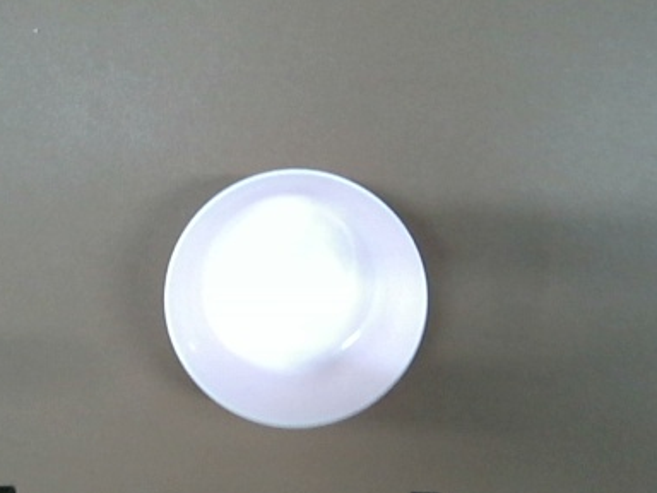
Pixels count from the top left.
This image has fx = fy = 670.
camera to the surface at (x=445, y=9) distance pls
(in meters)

0.335 m from the camera.

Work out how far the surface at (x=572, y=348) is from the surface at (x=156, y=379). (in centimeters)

22.1 cm

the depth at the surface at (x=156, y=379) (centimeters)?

That's 34.6 cm.

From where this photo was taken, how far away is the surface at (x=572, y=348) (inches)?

About 14.2 in.

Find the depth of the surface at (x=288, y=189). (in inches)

Maybe 12.6 in.

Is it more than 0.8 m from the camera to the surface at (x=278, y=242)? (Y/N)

N.

